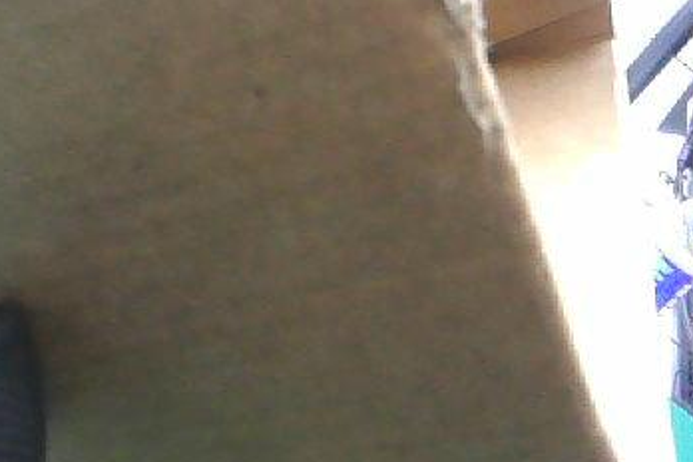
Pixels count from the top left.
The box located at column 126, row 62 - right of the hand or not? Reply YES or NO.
NO

